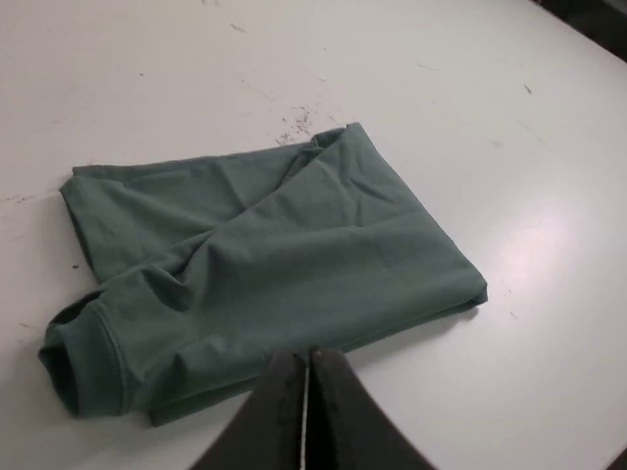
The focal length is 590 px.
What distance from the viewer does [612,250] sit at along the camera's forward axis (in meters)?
0.634

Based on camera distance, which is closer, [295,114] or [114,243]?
[114,243]

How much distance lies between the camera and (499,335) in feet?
1.682

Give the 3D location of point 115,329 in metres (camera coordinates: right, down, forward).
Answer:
(-0.123, 0.059, 0.362)

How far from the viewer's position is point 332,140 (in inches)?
23.70

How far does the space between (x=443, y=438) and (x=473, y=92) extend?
50.5 cm

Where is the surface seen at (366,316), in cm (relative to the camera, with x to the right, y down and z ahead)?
(4.0, 6.2, 44.8)

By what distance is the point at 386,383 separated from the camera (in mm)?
451

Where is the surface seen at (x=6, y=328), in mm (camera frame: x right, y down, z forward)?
(-211, 64, 402)

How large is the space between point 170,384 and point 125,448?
0.166 ft

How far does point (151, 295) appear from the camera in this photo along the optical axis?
397 millimetres

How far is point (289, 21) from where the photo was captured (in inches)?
31.18

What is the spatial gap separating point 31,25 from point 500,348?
1.918 ft

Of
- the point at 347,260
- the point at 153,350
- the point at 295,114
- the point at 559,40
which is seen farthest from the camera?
the point at 559,40

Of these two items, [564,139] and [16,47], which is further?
[564,139]

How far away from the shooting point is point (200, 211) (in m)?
0.511

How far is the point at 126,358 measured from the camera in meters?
0.354

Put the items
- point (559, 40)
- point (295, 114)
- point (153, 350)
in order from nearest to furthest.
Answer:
point (153, 350) → point (295, 114) → point (559, 40)

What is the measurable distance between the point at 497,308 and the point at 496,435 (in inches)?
4.94

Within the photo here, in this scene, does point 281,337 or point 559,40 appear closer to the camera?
point 281,337

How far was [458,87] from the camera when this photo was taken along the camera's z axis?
78.9cm

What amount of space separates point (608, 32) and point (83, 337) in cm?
105.2

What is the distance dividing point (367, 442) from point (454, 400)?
40.2 cm
